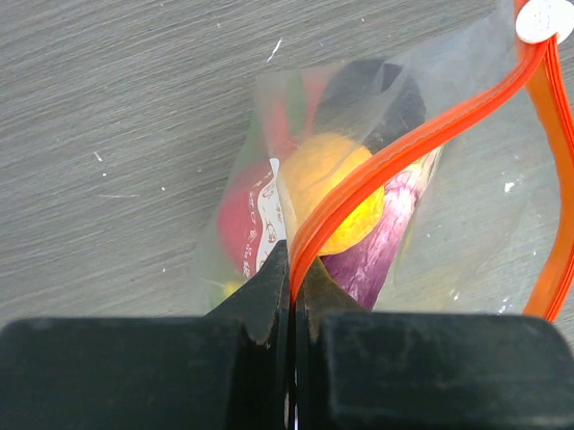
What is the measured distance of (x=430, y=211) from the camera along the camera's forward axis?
14.03 inches

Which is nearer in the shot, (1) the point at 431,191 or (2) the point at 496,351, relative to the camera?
(2) the point at 496,351

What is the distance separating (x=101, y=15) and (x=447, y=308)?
16.14 inches

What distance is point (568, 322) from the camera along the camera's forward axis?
352 millimetres

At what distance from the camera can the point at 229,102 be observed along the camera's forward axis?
363 millimetres

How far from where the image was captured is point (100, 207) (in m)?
0.372

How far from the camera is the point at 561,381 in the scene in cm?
3.1

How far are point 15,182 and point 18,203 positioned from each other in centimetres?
1.9

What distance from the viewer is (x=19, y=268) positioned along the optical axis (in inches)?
14.83

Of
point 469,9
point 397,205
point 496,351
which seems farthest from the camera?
point 469,9

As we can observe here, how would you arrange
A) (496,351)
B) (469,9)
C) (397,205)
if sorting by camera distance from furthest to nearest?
(469,9) > (397,205) > (496,351)

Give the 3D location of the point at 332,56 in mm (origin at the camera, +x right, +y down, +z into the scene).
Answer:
(41, -141, 358)

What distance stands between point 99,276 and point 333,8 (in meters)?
0.321

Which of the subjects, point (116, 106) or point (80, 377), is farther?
point (116, 106)

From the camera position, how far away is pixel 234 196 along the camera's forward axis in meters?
0.363

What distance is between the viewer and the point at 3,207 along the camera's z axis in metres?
0.376

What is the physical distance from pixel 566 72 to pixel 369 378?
0.421 m

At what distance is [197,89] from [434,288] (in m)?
0.275

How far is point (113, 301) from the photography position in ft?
1.223

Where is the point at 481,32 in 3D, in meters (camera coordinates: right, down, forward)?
(0.172, -0.161, 0.348)

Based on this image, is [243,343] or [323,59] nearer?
[243,343]

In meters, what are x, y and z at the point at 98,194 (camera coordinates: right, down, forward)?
(-0.171, -0.019, 0.371)

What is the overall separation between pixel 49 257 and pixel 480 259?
388 mm
